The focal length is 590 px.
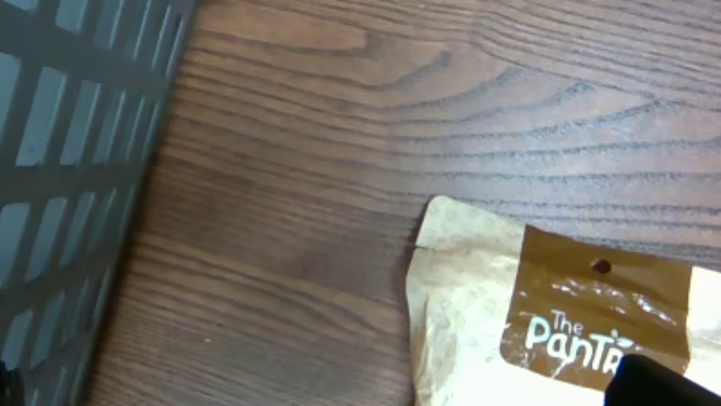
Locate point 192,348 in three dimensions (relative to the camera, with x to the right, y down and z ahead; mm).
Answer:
(-83, 72, 286)

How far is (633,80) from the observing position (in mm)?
274

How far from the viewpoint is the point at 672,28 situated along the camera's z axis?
0.272m

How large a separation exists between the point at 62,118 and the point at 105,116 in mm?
35

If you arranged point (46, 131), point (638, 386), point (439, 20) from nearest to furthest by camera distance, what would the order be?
point (638, 386)
point (46, 131)
point (439, 20)

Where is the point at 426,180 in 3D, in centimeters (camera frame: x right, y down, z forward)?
(3.0, -1.1, 27.9)

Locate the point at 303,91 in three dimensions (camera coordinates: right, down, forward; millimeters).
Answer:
(-28, -53, 278)

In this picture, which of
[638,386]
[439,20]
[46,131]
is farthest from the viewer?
[439,20]

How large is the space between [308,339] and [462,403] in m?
0.077

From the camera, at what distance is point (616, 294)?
257mm

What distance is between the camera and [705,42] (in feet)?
0.893

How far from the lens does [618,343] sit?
0.246 m

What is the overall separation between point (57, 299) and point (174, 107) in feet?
0.370

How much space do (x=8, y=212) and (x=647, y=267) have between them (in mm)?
247

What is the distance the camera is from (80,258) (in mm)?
222

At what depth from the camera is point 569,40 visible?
10.78 inches

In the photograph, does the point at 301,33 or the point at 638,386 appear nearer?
the point at 638,386

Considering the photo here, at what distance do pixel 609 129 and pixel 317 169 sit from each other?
5.21 inches

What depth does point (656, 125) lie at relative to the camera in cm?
27.4

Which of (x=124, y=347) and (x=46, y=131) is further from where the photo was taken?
(x=124, y=347)

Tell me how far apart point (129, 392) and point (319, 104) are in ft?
0.566

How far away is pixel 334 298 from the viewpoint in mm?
283
